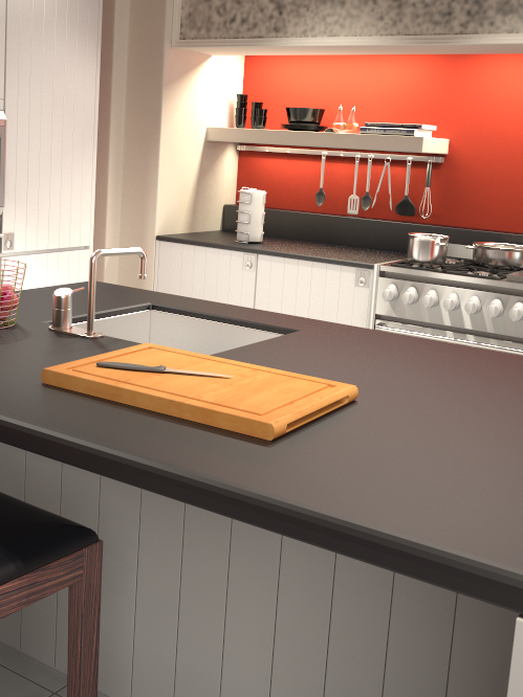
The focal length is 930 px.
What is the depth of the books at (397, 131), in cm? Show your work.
Edge pixels: (360, 128), (433, 131)
Actual span: about 40.1 cm
Span in the image = sqrt((433 - 360)^2 + (131 - 128)^2) = 73 px
Depth = focal length * actual span / span in the image = 930 * 40.1 / 73 = 510.9 cm
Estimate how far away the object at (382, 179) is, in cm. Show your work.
Edge pixels: (389, 156), (390, 210)
Actual span: about 31.2 cm
Span in the image = sqrt((390 - 389)^2 + (210 - 156)^2) = 54 px
Depth = focal length * actual span / span in the image = 930 * 31.2 / 54 = 537.3 cm
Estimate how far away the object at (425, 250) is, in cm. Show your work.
Edge pixels: (407, 248), (447, 248)
Actual span: about 19.5 cm
Span in the image = 447 - 407 = 40 px
Depth = focal length * actual span / span in the image = 930 * 19.5 / 40 = 453.4 cm
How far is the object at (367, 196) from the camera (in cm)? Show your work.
Edge pixels: (368, 155), (368, 209)
Actual span: about 31.1 cm
Span in the image = 209 - 155 = 54 px
Depth = focal length * actual span / span in the image = 930 * 31.1 / 54 = 535.6 cm
